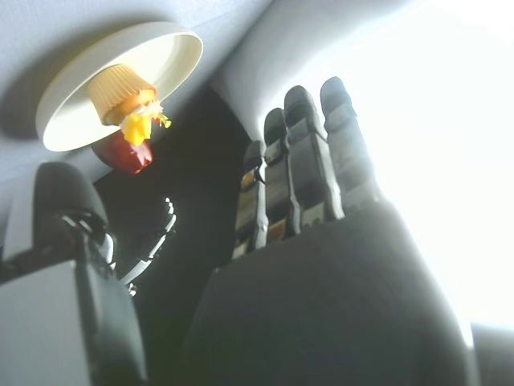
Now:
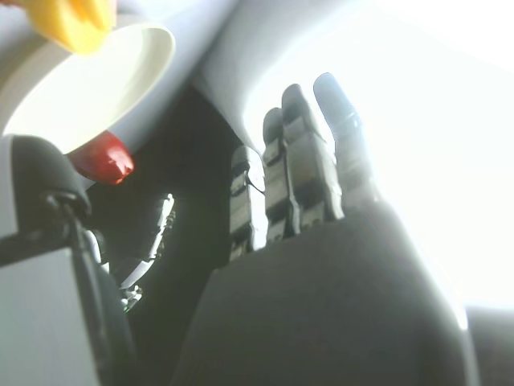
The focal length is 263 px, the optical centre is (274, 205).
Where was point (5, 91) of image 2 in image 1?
[54, 82]
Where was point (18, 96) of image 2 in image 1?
[66, 88]
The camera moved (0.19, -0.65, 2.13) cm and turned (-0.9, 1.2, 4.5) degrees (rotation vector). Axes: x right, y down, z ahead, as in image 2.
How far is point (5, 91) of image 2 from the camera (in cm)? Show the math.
Same point in image 1: (54, 82)
Lens distortion: too large to triangulate
Estimated depth ≈ 17.1 cm
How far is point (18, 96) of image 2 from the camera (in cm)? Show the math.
Same point in image 1: (66, 88)
Lens distortion: too large to triangulate
Estimated depth ≈ 16.9 cm
